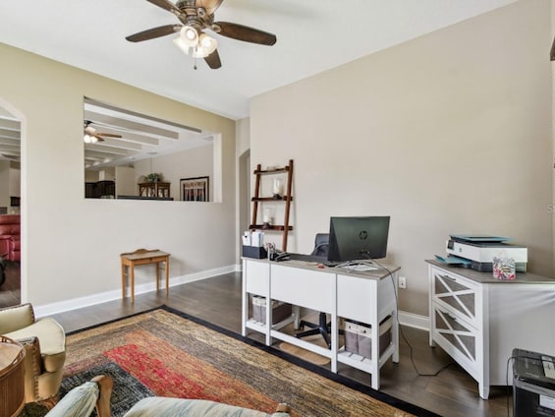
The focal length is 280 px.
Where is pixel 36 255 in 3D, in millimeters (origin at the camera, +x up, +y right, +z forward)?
(-527, -2712, 3193)

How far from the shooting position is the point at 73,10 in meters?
2.51

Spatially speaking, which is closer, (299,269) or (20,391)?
(20,391)

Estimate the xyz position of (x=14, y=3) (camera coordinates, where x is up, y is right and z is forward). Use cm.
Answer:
(176, -226, 244)

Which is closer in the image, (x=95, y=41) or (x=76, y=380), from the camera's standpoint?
(x=76, y=380)

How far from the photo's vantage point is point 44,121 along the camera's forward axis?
129 inches

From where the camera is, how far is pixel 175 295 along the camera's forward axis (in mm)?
3936

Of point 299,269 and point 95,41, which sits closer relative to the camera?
point 299,269

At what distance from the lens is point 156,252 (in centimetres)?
415

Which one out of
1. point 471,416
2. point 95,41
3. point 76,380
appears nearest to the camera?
point 471,416

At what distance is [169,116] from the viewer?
14.7 ft

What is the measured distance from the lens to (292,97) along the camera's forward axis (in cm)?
396

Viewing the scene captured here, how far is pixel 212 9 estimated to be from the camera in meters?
2.19

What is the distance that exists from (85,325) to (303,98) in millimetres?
3721

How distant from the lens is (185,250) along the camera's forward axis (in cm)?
467

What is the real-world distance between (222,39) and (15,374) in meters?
3.13

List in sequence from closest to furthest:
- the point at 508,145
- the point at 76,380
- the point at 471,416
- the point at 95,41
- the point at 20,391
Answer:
1. the point at 20,391
2. the point at 471,416
3. the point at 76,380
4. the point at 508,145
5. the point at 95,41

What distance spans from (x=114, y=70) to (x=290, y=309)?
3636 millimetres

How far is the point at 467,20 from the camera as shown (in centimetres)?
259

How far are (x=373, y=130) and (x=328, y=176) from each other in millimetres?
770

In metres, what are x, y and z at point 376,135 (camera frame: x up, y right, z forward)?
(0.84, 1.14, 3.15)

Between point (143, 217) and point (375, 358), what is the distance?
3.62 meters

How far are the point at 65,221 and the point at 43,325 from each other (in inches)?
72.8
